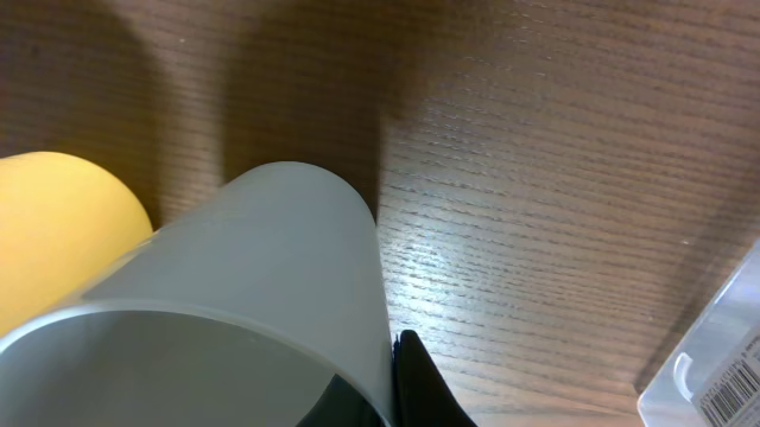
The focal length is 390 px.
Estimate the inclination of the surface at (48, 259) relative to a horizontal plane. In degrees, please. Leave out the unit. 89
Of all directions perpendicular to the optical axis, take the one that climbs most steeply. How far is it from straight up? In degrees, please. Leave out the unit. 61
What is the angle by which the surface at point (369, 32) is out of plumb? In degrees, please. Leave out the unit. 90
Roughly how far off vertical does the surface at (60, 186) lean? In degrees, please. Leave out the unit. 7
